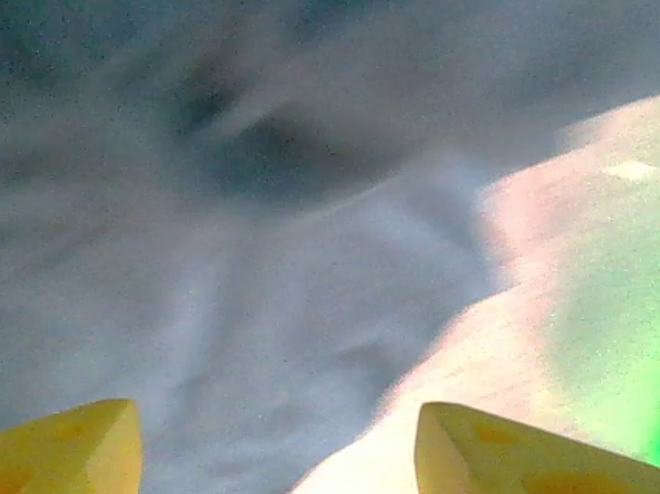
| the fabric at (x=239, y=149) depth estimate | 0.181 m. |
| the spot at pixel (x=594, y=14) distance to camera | 0.254 m. |
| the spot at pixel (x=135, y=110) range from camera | 0.156 m. |
